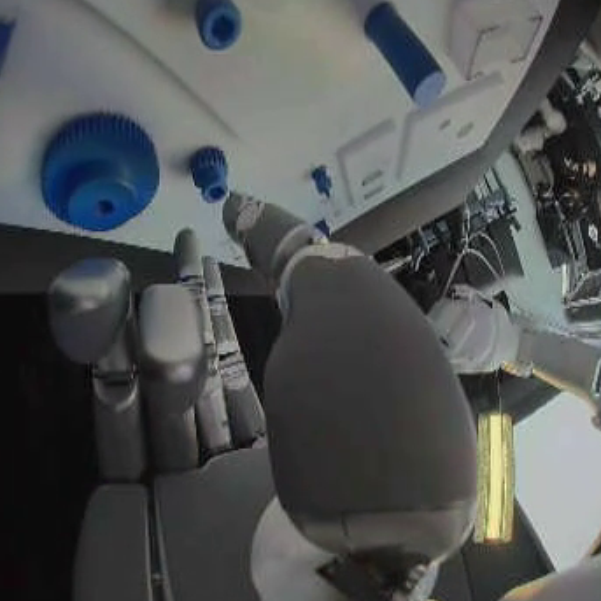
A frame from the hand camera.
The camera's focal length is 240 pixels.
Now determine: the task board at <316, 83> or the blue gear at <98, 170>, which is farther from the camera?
the task board

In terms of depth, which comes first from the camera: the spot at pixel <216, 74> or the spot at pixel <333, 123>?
the spot at pixel <216, 74>

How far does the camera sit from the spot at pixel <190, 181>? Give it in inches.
5.3 inches

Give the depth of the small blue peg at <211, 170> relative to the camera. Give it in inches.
4.7 inches

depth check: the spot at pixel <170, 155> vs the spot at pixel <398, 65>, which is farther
the spot at pixel <170, 155>

